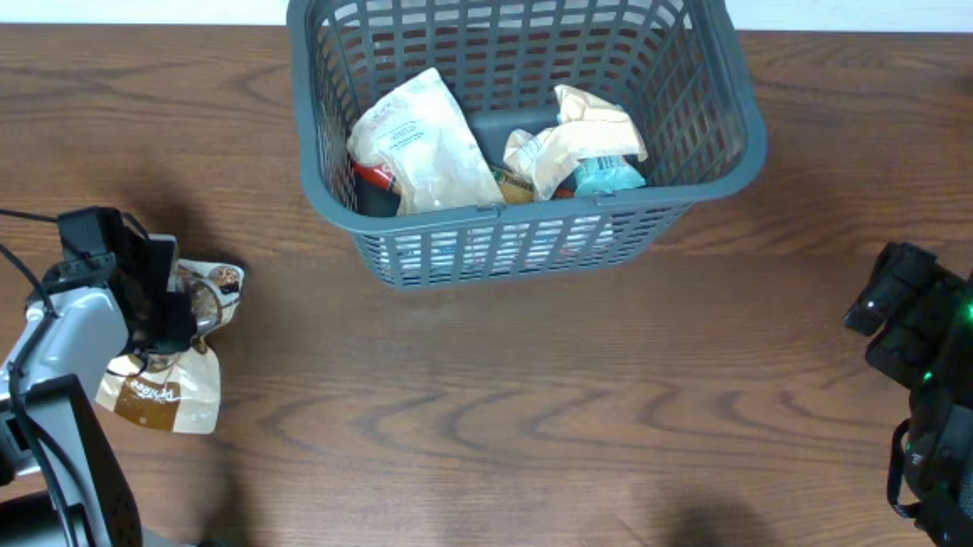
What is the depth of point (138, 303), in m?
0.682
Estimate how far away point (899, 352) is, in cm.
46.9
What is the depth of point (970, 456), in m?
0.360
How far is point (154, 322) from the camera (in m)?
0.774
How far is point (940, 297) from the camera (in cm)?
44.4
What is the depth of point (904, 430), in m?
0.392
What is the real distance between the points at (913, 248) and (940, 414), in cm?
14.2
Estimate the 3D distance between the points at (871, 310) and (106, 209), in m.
0.644
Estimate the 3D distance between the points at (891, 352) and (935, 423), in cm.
11.3
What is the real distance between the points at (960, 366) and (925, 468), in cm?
5.9
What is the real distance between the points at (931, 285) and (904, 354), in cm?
4.8
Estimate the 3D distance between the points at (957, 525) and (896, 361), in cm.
16.5
